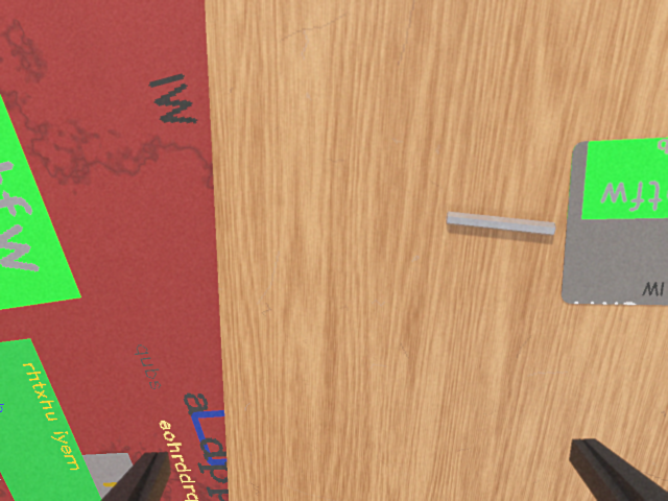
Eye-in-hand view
> How much deeper does the surface at (x=53, y=212) sit in the image than the surface at (x=534, y=7)? Round it. Use a full sentence.
Measured from the camera, the surface at (x=53, y=212) sits behind the surface at (x=534, y=7) by 6 centimetres.
> Depth of the surface at (x=396, y=353) from the viewer? Round it. Use a full sentence.
From the lens, the surface at (x=396, y=353) is about 19 centimetres away.
> Is the surface at (x=555, y=25) farther from the camera than the surface at (x=516, y=471), or is it the other way around? Use a full sentence.
Of the surface at (x=555, y=25) and the surface at (x=516, y=471), the more remote from the camera is the surface at (x=516, y=471).
> Would you say the surface at (x=557, y=275) lies more than 9 centimetres from where the camera is?
yes
> How far is the surface at (x=445, y=198) from where the picture was taken? Round it. Use a full sentence.
In this image, the depth of the surface at (x=445, y=198) is roughly 16 centimetres.
> What is the Euclidean distance between the surface at (x=555, y=25) and the surface at (x=396, y=353)? Round it. Use a full sentence.
The estimated distance from the surface at (x=396, y=353) to the surface at (x=555, y=25) is 12 centimetres.
